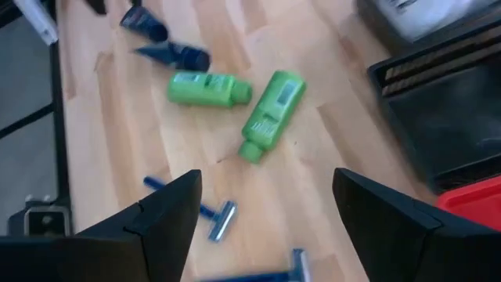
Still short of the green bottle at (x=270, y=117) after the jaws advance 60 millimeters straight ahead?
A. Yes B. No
A.
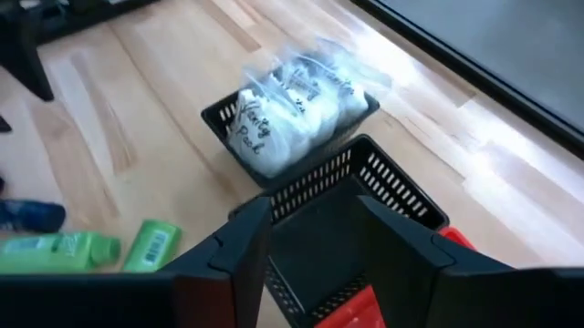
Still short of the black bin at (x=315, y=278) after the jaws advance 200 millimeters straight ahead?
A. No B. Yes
A.
